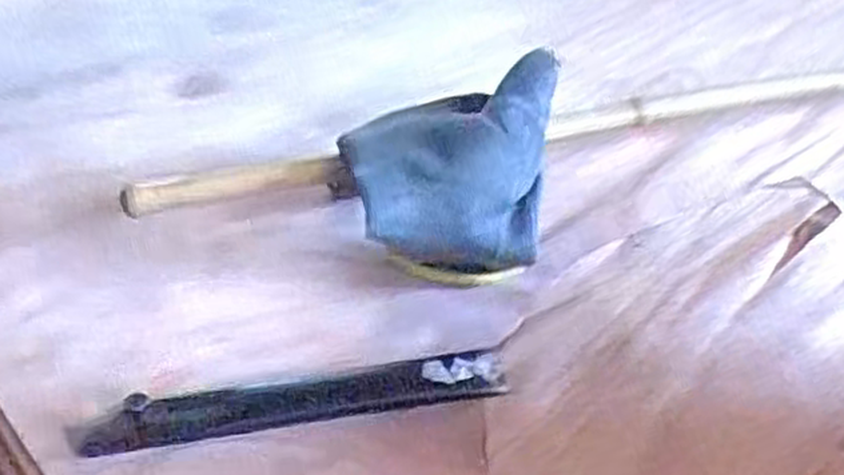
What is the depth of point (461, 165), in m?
0.369
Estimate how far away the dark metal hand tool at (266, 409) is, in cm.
34.7
